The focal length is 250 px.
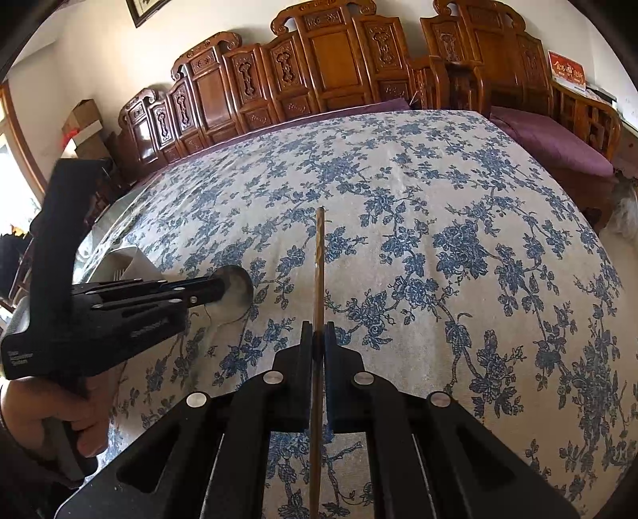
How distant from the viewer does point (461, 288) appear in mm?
160

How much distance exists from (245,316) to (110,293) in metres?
0.12

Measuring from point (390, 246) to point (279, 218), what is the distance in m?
0.13

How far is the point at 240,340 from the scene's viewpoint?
18.2cm

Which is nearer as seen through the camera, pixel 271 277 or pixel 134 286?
pixel 134 286

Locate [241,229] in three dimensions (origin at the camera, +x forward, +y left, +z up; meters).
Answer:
(0.286, 0.092, 0.049)

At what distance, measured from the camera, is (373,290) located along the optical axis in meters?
0.18

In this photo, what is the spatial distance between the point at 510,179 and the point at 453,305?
0.693 feet

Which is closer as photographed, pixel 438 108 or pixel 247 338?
pixel 247 338

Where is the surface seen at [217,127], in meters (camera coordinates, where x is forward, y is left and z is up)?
(1.162, 0.578, 0.822)

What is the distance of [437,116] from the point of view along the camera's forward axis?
0.41 metres

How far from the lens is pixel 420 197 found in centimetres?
24.0

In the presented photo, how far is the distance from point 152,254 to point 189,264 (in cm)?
11.6

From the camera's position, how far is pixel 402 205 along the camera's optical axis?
237 millimetres

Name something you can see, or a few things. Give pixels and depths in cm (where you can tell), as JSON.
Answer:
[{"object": "spoon bowl", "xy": [239, 286], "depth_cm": 19.9}, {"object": "wooden chopstick", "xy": [319, 255]}, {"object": "purple cushion", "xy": [558, 139]}]

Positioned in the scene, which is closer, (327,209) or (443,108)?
(327,209)

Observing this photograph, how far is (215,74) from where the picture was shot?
957 millimetres

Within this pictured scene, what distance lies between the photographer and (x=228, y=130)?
116.7cm
